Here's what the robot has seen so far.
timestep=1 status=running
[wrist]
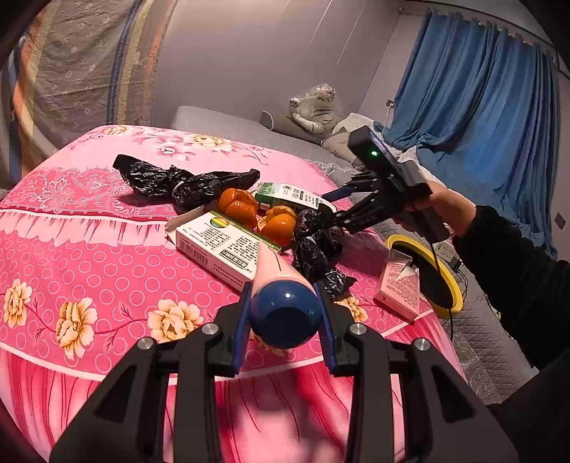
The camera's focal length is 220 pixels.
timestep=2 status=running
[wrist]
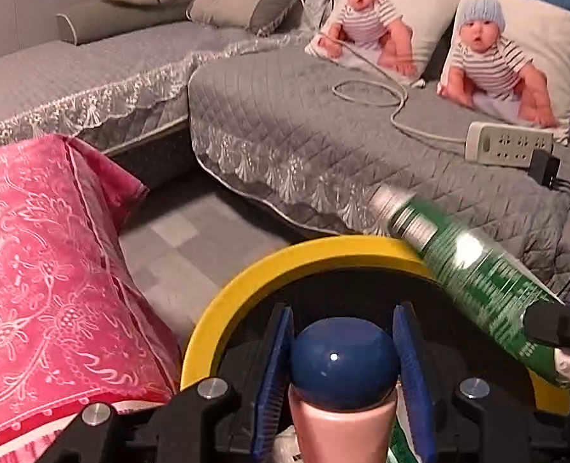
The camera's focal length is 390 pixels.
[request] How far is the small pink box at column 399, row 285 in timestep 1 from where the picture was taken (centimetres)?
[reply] about 24.2cm
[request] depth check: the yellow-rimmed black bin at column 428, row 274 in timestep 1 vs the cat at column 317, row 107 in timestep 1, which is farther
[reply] the cat
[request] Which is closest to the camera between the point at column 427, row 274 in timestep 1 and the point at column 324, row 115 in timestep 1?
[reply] the point at column 427, row 274 in timestep 1
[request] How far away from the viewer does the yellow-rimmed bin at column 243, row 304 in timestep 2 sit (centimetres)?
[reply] about 29.1cm
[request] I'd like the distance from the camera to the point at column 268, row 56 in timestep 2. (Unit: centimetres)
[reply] about 111.0cm
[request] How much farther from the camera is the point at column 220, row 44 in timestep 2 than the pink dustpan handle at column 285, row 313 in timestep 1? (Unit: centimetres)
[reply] 112.2cm
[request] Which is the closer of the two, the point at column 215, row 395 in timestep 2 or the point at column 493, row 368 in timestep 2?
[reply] the point at column 215, row 395 in timestep 2
